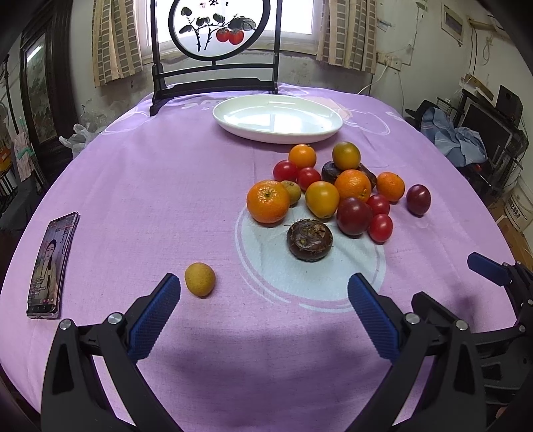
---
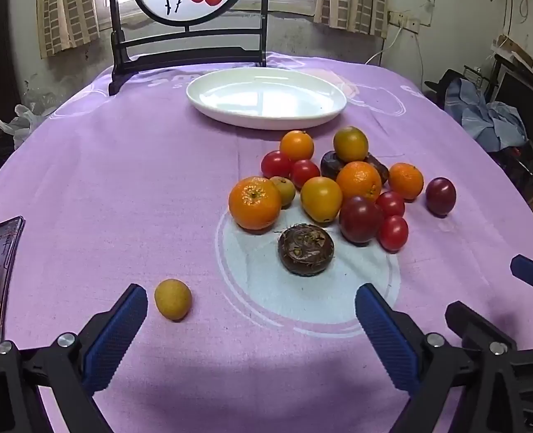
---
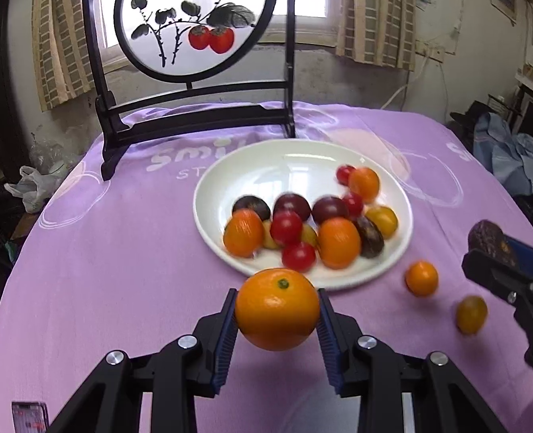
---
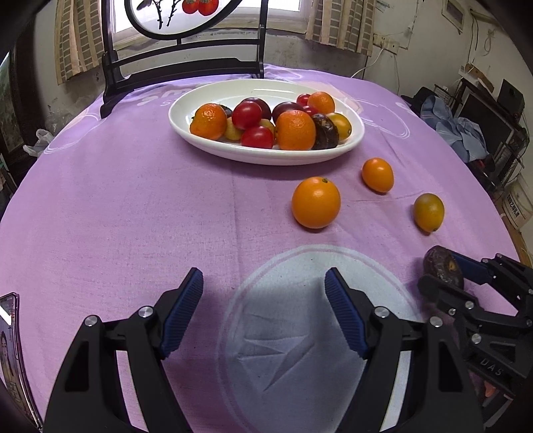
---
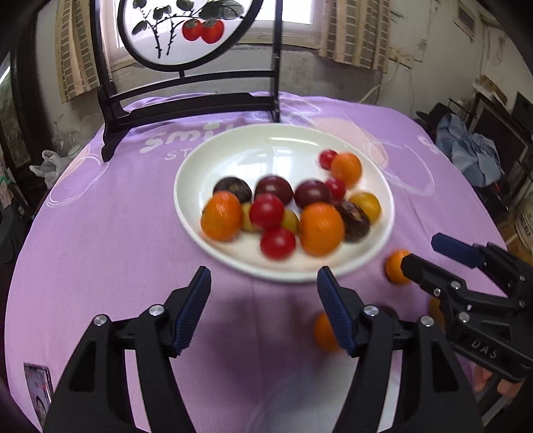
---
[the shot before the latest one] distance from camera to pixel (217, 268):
136 mm.
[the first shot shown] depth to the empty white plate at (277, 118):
392 mm.
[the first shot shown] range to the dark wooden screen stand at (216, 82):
477 mm.
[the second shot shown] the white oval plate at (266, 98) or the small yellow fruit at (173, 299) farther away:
The white oval plate.
